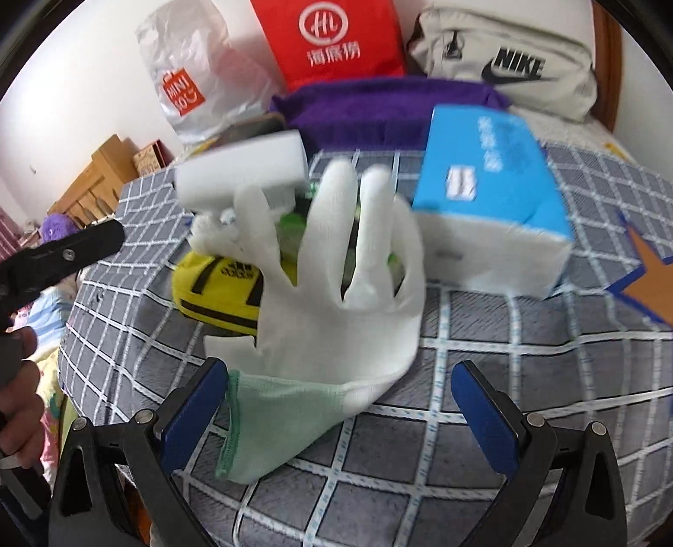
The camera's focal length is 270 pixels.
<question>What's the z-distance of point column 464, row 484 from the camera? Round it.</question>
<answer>0.08 m</answer>
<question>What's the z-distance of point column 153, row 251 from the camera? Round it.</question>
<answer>0.27 m</answer>
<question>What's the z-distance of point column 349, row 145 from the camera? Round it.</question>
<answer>0.27 m</answer>
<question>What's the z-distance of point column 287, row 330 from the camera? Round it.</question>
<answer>0.13 m</answer>
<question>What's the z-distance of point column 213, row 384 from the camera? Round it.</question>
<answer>0.09 m</answer>
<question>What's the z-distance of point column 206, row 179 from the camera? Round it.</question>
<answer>0.14 m</answer>
